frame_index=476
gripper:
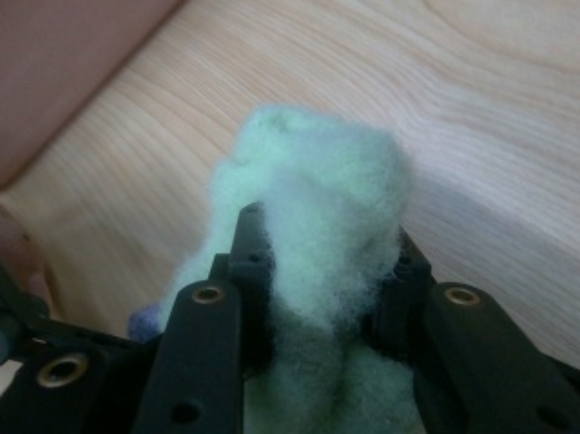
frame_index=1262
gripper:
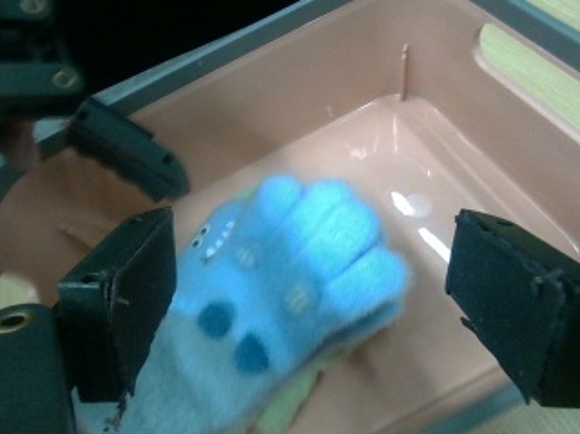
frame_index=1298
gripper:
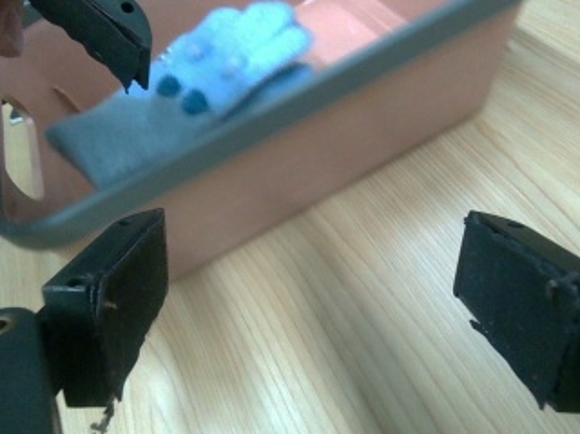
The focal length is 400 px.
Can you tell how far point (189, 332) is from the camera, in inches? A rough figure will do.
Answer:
8in
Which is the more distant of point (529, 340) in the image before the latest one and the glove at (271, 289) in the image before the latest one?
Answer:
the glove at (271, 289) in the image before the latest one
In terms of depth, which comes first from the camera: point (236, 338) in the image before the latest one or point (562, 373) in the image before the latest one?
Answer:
point (562, 373) in the image before the latest one
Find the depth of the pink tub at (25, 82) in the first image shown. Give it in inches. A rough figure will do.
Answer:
8in
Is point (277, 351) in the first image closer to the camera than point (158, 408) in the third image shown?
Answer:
yes
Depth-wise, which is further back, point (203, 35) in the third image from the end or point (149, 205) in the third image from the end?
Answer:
point (203, 35) in the third image from the end
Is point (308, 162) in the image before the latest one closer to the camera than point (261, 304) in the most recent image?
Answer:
no
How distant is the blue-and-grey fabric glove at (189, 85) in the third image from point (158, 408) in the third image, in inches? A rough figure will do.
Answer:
6in
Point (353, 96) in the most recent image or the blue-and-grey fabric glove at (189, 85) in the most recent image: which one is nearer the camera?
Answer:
point (353, 96) in the most recent image
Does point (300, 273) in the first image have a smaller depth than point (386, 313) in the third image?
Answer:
yes
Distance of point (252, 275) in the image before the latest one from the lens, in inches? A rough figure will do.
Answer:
6in
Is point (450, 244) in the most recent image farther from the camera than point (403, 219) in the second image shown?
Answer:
no
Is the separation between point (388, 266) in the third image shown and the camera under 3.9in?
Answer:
no
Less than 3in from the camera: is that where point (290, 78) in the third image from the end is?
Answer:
no
